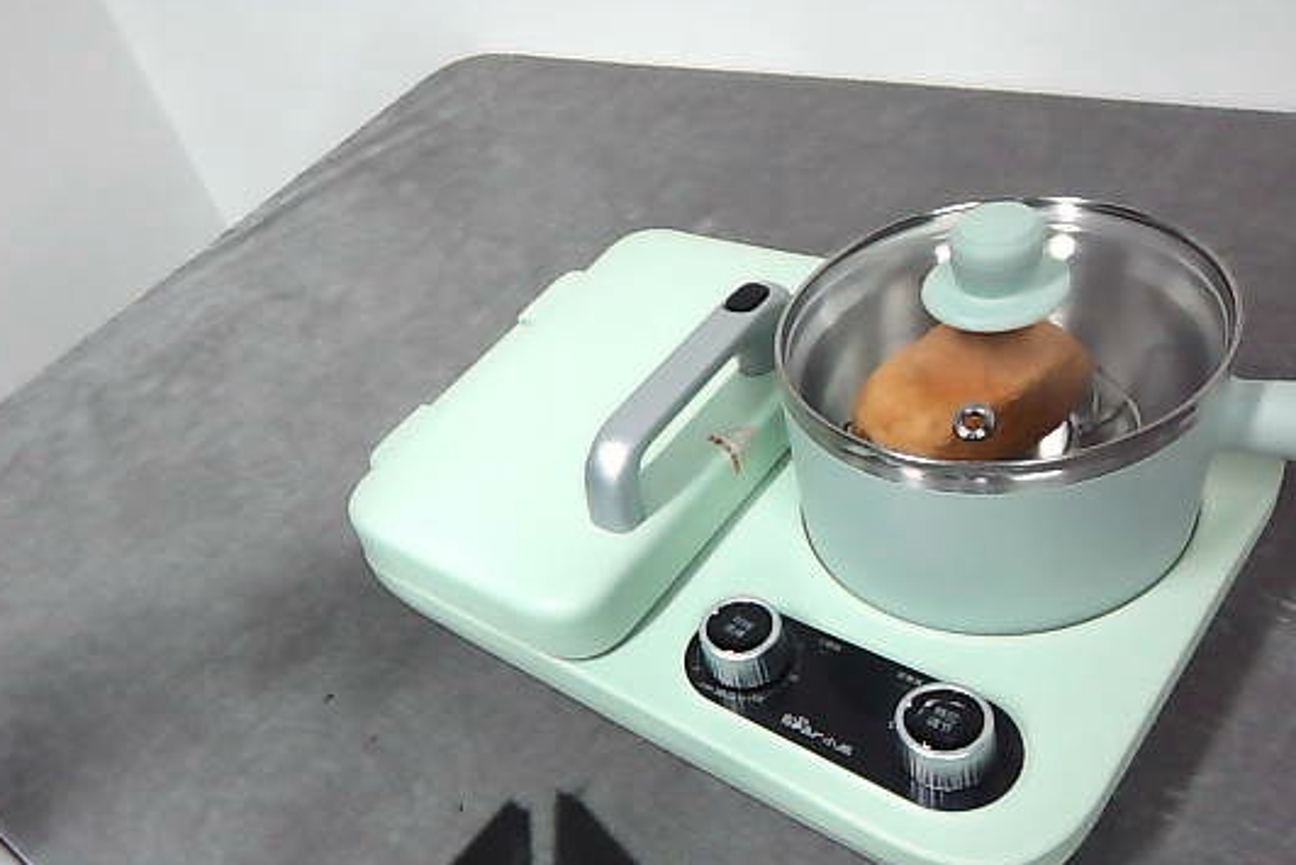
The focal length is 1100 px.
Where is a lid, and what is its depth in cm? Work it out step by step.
Position in the image: (1007, 305)
Edges: (997, 203), (1023, 485)
Size in the image = √((1023 − 997)² + (485 − 203)²) = 283 px
Physical size ≈ 9.9 cm
Depth = focal length × physical size / size in the image = 1100 × 9.9 / 283 = 38.5 cm
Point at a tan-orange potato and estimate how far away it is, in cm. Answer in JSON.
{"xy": [956, 381], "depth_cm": 40.0}
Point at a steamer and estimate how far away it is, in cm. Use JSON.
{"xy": [1007, 544], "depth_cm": 38.4}
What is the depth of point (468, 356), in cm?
74.3
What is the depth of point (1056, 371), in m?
0.40
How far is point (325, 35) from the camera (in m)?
1.17
